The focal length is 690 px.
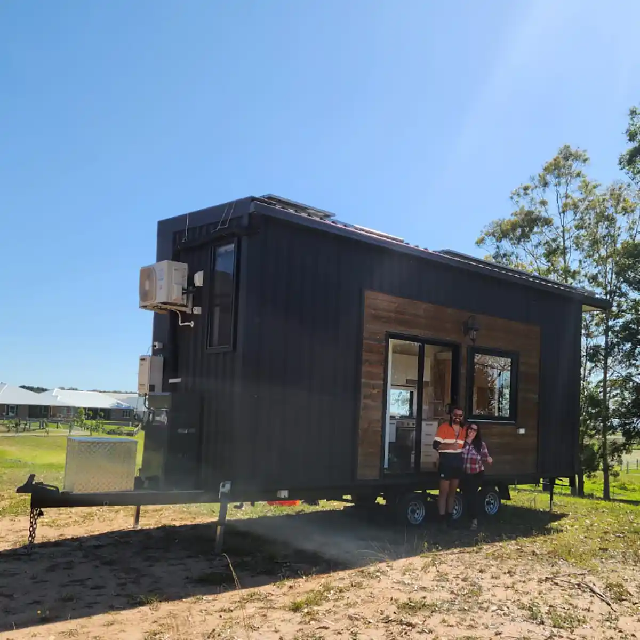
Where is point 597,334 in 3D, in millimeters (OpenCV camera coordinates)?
(9687, 512, 24203)

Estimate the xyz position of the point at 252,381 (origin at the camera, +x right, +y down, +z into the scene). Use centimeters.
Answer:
(-66, 61, 684)

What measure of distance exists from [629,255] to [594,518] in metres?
13.7

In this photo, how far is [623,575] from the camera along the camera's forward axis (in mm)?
6547

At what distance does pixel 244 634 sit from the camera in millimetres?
4551

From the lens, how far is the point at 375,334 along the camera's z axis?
26.7ft

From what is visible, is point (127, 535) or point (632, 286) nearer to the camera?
point (127, 535)

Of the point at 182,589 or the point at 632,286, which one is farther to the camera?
the point at 632,286

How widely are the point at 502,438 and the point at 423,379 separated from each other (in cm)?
151

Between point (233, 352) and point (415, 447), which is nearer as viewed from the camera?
point (233, 352)

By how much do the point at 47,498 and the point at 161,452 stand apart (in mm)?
1328

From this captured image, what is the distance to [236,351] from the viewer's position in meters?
6.85

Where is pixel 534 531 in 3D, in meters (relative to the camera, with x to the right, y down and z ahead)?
(2.78, 2.73, 8.97)

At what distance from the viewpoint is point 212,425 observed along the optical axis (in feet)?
23.1

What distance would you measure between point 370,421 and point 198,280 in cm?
255

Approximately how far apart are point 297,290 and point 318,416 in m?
1.38

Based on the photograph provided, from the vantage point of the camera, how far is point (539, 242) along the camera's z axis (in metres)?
26.9

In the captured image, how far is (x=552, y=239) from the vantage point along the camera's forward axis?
26.6 m

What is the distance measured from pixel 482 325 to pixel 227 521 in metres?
4.31

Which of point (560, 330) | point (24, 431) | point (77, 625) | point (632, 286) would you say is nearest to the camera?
point (77, 625)

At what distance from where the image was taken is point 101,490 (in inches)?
244

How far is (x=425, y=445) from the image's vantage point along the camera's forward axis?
948 centimetres

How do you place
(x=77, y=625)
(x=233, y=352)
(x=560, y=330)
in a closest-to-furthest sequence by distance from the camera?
1. (x=77, y=625)
2. (x=233, y=352)
3. (x=560, y=330)
